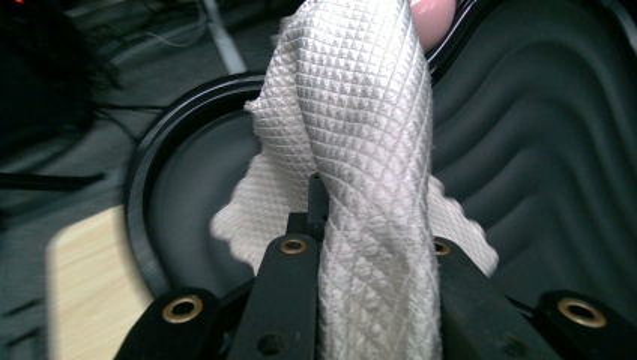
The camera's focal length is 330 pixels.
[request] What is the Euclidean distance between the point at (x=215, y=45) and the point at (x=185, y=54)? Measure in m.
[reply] 0.146
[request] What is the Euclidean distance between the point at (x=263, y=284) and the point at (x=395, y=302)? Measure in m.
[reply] 0.027
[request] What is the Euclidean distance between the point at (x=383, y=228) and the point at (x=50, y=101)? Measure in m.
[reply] 1.507
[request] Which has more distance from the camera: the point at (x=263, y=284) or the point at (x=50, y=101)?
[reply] point at (x=50, y=101)
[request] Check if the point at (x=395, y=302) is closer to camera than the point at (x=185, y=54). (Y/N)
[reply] Y
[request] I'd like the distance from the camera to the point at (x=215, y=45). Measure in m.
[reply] 1.547
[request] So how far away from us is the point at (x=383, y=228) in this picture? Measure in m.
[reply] 0.071
